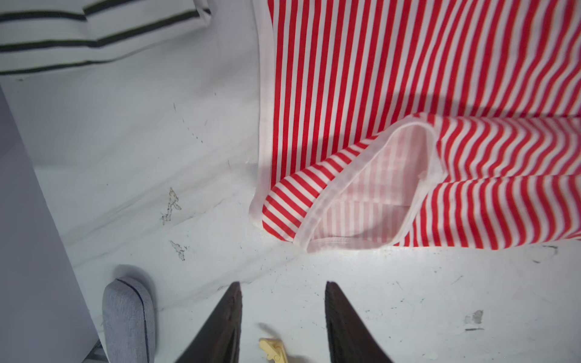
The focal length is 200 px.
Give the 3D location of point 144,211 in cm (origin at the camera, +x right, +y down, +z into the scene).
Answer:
(-16.6, 3.5, 23.9)

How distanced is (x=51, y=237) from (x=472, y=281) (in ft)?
1.666

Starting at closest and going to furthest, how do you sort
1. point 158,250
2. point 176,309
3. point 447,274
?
point 447,274 → point 158,250 → point 176,309

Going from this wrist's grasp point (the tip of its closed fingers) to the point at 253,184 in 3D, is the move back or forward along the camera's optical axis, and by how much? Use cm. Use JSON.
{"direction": "forward", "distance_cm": 11.6}

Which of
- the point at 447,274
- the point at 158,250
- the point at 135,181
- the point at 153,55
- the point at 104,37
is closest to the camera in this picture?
the point at 104,37

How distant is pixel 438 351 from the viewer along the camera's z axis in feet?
0.774

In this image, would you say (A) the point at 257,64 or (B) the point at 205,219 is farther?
(B) the point at 205,219

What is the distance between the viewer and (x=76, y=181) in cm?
24.1

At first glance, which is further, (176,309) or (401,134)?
(176,309)

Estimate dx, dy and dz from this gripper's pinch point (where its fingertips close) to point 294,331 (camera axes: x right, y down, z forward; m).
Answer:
(0.012, 0.130, 0.165)

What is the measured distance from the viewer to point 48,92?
212mm

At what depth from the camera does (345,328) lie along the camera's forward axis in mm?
67

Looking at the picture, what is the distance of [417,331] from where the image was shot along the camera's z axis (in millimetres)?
232

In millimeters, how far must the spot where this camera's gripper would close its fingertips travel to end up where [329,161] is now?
116

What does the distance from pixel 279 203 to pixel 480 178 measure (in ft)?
0.561

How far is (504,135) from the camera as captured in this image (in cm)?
15.3

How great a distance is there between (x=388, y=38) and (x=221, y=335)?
0.662ft

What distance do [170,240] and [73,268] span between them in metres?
0.172

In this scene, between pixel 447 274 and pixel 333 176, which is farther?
pixel 447 274

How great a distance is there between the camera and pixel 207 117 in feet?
0.643

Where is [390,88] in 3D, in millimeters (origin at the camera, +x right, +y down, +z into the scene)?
(86, -69, 167)

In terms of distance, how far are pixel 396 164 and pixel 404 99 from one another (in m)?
0.051

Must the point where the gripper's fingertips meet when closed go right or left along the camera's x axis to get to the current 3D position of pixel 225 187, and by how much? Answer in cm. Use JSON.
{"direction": "left", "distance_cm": 6.2}

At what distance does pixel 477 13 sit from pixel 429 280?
220 millimetres

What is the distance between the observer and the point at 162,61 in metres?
0.187

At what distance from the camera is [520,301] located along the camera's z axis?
0.204 m

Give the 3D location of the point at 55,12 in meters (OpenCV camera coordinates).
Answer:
(-0.172, -0.117, 0.153)
